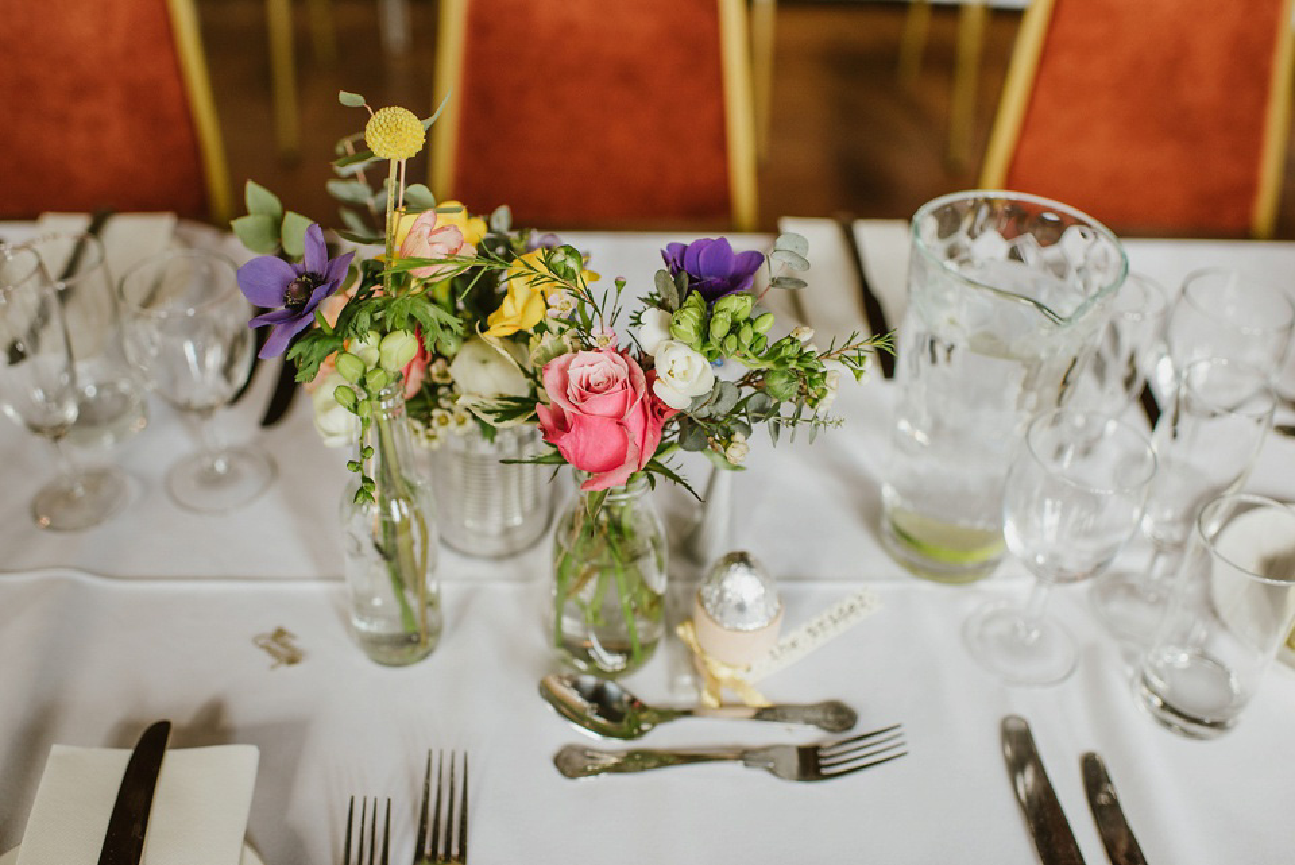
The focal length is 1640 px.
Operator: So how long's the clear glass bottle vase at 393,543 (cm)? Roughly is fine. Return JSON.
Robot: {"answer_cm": 14}
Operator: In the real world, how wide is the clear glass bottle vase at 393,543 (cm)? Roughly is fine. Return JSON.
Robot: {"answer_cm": 5}
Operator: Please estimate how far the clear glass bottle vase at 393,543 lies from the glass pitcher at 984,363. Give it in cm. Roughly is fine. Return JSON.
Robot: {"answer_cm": 33}
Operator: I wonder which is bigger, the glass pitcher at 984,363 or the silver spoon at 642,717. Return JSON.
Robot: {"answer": "glass pitcher"}
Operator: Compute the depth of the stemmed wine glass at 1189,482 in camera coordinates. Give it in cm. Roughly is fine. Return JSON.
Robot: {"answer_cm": 95}
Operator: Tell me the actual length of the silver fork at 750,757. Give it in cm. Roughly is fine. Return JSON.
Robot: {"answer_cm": 18}
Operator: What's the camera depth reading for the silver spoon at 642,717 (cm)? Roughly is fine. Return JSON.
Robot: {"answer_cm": 85}
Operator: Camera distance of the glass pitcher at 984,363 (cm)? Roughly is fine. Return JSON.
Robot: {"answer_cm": 89}
